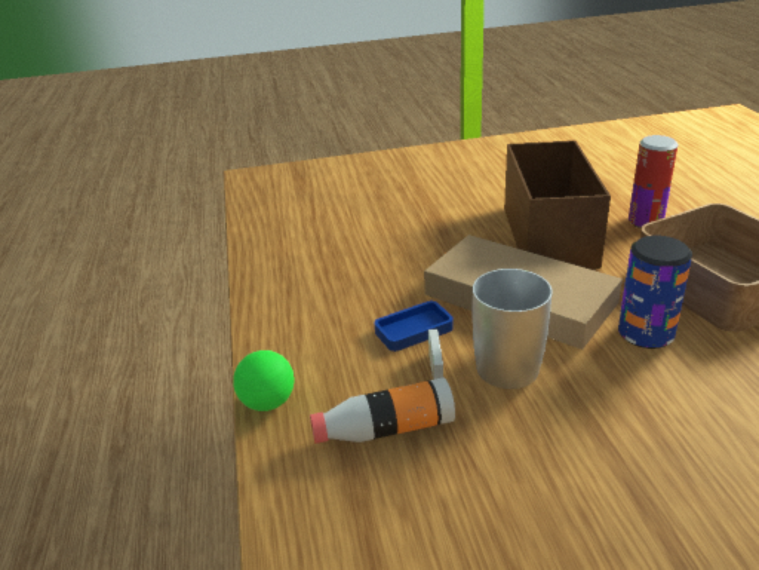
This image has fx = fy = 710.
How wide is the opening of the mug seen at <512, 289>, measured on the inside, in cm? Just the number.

8

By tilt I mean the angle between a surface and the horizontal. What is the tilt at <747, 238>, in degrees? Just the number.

90

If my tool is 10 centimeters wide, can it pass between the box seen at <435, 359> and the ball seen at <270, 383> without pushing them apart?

Yes.

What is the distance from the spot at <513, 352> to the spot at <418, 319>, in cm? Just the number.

18

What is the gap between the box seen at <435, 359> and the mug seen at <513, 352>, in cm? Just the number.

4

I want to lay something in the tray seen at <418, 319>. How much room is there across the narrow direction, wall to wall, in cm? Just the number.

5

